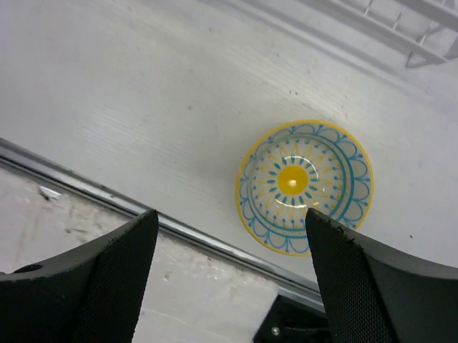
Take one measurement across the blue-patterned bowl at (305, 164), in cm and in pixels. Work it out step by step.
True size ≈ 12.2 cm
Edge pixels: (240, 218), (365, 152)
Apparent size = √((365 - 240)² + (218 - 152)²) = 141 px
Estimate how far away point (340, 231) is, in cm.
10.9
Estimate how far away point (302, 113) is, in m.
0.28
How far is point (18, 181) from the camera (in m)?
0.29
